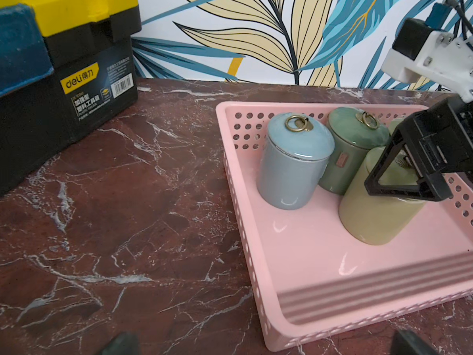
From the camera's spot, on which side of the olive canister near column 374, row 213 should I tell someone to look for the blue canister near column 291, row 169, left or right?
left
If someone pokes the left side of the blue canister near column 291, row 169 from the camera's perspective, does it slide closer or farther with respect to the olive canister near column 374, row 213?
closer
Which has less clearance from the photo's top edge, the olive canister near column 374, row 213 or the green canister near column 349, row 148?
the green canister
